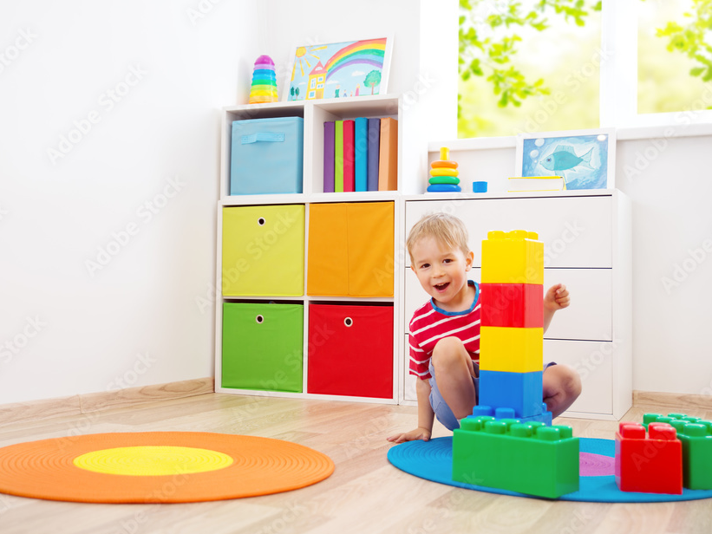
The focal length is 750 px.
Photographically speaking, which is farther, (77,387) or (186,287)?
(186,287)

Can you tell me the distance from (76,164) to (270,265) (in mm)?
790

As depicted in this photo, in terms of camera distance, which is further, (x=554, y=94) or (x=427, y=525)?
(x=554, y=94)

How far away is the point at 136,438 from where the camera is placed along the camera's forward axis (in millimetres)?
1742

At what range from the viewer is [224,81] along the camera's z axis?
2.87 m

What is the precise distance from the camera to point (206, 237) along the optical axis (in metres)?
2.74

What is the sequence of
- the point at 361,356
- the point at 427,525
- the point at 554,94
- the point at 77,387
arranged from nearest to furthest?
the point at 427,525 < the point at 77,387 < the point at 361,356 < the point at 554,94

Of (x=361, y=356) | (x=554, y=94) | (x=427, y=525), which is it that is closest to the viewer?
(x=427, y=525)

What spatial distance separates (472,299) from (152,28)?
1463 millimetres

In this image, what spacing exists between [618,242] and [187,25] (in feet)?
5.39

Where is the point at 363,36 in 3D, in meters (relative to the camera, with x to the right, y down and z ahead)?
(0.03, -0.90, 2.95)

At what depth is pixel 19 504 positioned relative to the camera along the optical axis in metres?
1.17

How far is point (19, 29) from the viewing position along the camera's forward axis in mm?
1971

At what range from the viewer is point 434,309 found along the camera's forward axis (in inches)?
72.0

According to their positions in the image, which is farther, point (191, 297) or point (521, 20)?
point (521, 20)

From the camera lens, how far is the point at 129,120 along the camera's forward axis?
93.4 inches

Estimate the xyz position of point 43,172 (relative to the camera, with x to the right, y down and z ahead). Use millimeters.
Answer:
(-859, -261, 2042)

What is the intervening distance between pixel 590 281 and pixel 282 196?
1082mm

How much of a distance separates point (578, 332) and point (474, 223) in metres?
0.46

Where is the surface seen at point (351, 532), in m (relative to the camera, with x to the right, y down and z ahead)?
(-0.01, 0.38, 1.08)

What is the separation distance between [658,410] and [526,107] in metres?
1.78

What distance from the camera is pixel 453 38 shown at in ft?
10.4

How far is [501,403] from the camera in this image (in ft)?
4.98
